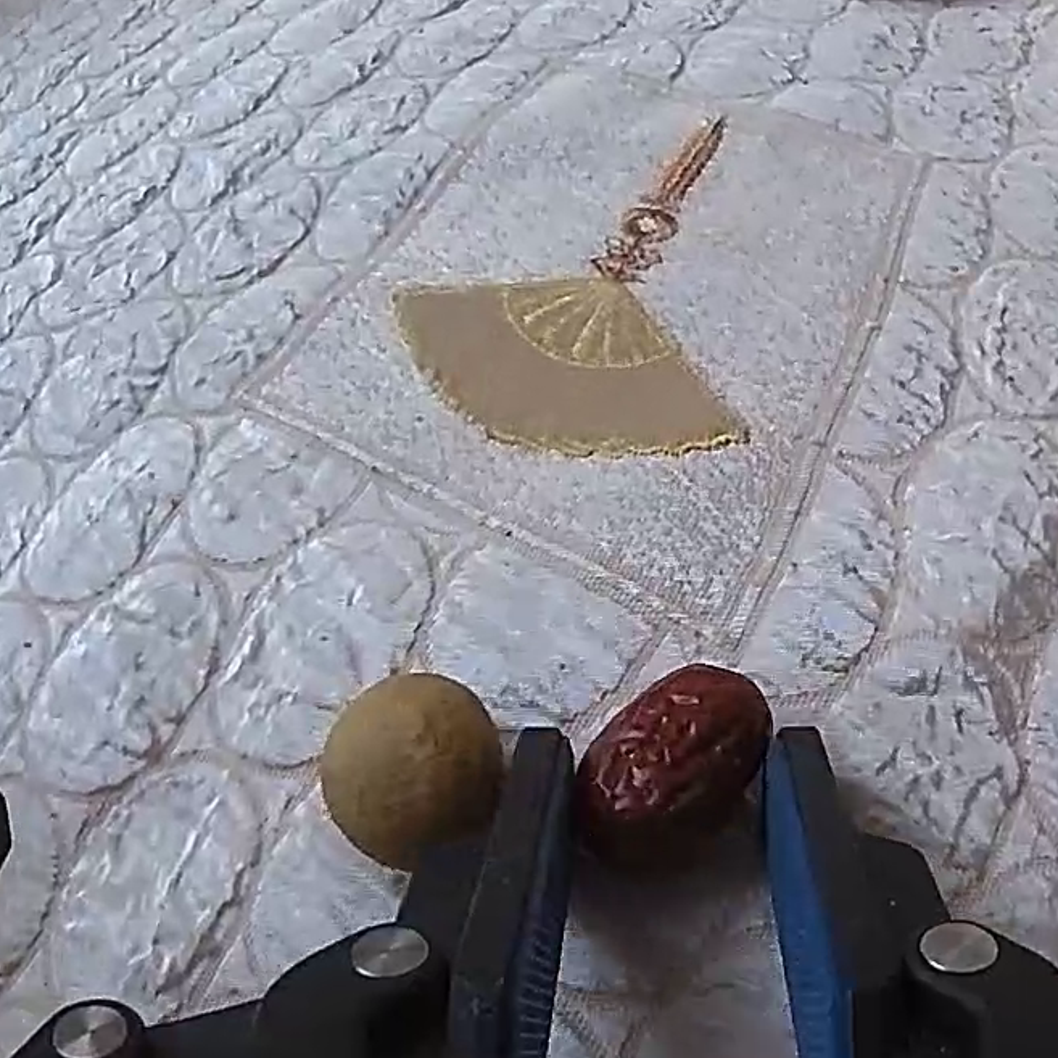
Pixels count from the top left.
Moving from the small tan round fruit @ (413,765) to the wrinkled dark red date, does the horizontal pixel coordinate increase?
1: yes 2: no
1
Should I advise someone starting from the small tan round fruit @ (413,765) to search to the right in the image for the wrinkled dark red date?
1: no 2: yes
2
